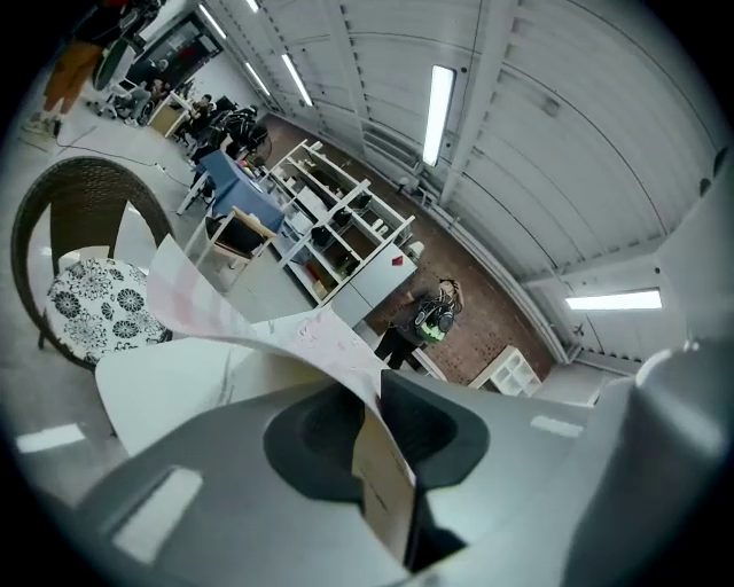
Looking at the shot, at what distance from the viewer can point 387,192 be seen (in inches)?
118.42

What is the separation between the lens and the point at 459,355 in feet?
8.382

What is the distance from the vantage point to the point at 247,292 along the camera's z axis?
149.9 centimetres

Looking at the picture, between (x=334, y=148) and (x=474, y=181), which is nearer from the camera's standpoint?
(x=474, y=181)

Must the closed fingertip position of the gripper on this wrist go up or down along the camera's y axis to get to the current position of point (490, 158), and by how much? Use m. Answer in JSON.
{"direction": "up", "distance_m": 1.489}

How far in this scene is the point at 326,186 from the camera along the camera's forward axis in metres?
2.595

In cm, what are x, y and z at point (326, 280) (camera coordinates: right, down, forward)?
(-68.4, -13.5, 273.9)

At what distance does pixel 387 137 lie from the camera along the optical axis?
89.79 inches

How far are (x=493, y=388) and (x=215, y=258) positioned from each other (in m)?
4.210

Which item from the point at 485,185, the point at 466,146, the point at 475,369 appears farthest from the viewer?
the point at 475,369

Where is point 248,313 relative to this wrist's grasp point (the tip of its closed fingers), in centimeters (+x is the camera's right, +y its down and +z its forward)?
(-106.3, 16.7, 121.6)

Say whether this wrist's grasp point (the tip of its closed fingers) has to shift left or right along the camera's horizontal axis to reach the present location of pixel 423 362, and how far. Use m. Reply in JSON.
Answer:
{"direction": "right", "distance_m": 0.737}

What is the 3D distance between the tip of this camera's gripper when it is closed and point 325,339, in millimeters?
401

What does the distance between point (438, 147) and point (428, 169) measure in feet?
3.238

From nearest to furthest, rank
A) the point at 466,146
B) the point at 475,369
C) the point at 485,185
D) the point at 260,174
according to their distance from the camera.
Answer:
1. the point at 466,146
2. the point at 485,185
3. the point at 475,369
4. the point at 260,174

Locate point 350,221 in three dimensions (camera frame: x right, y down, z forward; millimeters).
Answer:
(-322, -1188, 2933)

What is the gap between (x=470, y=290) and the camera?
261.6cm

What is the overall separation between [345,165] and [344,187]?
0.568 meters

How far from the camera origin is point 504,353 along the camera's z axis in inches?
90.59

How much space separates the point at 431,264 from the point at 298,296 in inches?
84.71

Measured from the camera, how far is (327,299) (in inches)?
91.45

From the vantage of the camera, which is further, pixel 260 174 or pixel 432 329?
pixel 260 174

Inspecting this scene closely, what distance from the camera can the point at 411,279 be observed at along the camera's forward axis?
2.806 metres

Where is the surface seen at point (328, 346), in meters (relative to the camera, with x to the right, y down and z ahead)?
(-0.112, 0.164, 0.463)

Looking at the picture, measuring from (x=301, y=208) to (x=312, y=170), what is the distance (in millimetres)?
859

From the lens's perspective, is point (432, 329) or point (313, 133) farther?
point (313, 133)

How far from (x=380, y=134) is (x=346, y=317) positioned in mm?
3017
